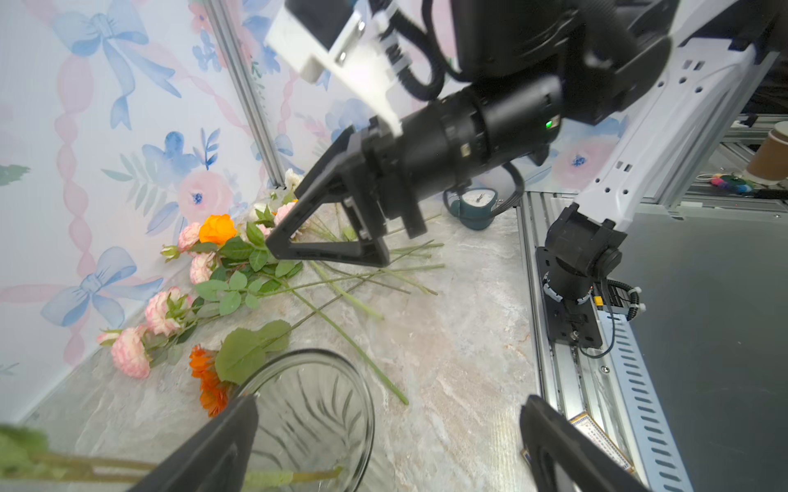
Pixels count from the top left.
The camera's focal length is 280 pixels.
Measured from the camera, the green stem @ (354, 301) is 49.0 cm away.
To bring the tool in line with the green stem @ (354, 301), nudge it left.
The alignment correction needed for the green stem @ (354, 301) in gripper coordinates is 6.0 cm to the left and 20.9 cm down.
